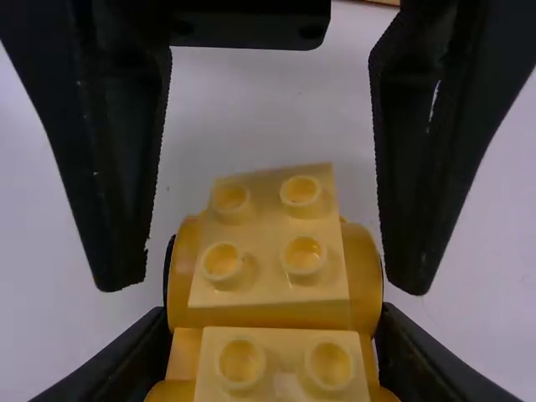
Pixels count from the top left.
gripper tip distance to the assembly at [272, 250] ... 3 centimetres
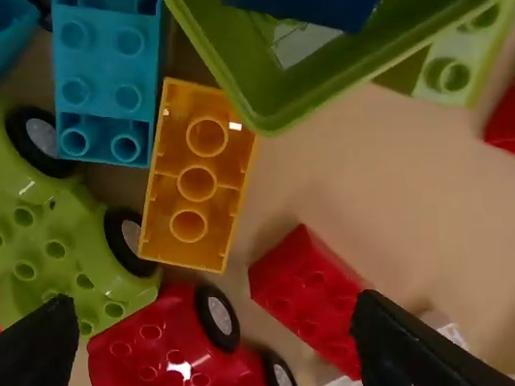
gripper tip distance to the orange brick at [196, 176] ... 5 centimetres
